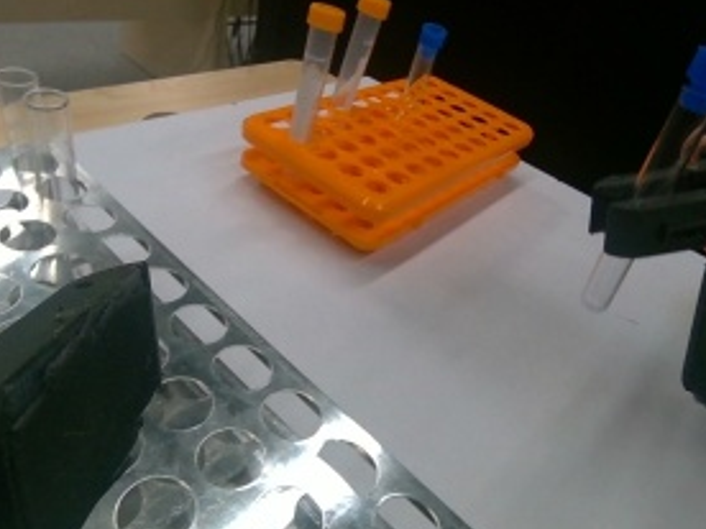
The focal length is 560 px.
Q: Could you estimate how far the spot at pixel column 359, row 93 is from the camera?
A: Approximately 18.1 inches.
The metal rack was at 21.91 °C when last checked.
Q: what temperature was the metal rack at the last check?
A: The metal rack was at 21.91 °C.
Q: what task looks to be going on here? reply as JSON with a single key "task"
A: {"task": "moving test tubes with a gripper"}
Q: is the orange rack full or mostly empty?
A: Mostly empty
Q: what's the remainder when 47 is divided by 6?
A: 5
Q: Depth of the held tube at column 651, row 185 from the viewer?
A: Approximately 8.6 inches.
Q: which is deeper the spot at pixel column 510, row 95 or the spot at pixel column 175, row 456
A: The spot at pixel column 510, row 95.
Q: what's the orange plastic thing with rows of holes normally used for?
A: It's used to hold test tubes upright.
